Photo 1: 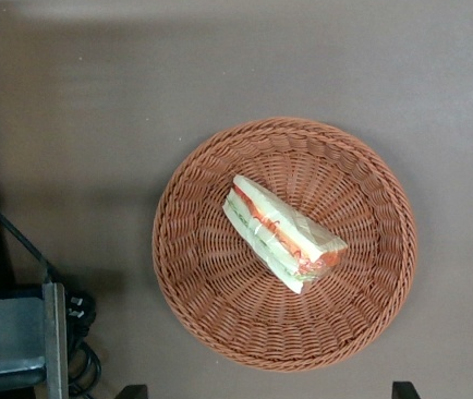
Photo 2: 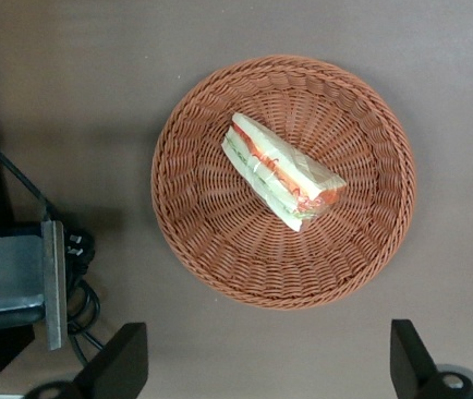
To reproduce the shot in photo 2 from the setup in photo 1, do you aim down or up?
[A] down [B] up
[A]
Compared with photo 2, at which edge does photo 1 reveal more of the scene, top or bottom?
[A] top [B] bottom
[A]
